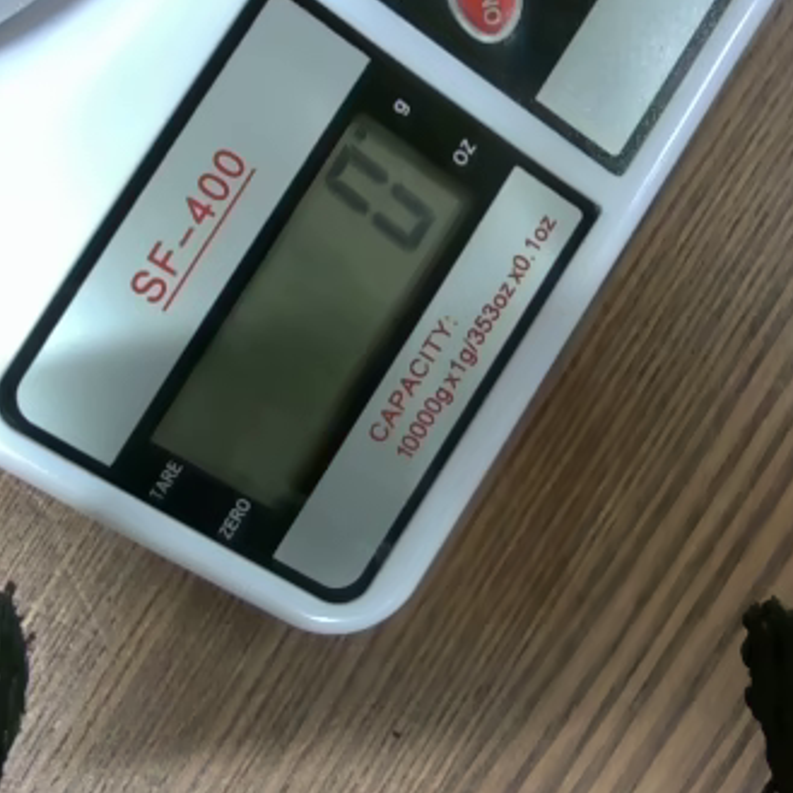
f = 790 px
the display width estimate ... 0.8 inches.
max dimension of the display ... 2.0 inches.
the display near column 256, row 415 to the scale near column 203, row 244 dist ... 0.9 inches.
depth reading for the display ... 4.2 inches.
